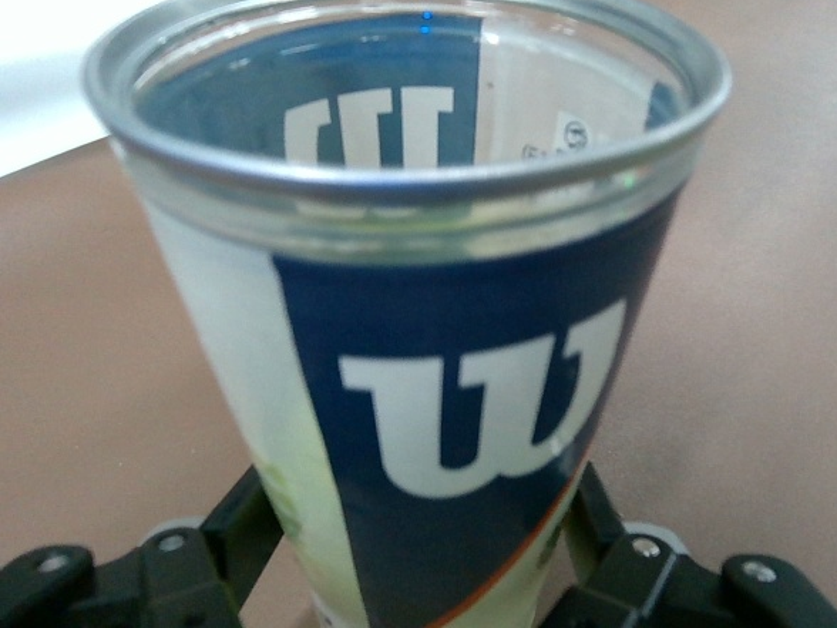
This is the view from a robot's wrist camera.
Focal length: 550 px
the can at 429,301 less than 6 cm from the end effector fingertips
No.
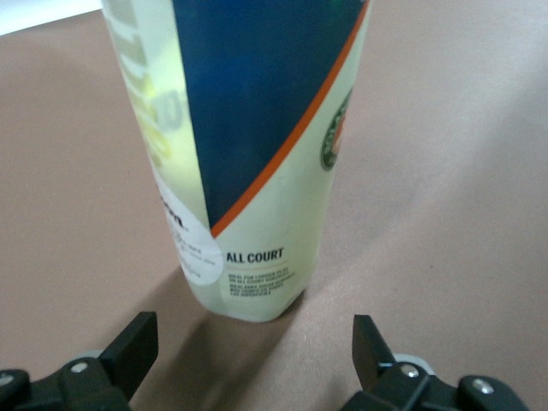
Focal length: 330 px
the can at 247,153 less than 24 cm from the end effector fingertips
Yes.
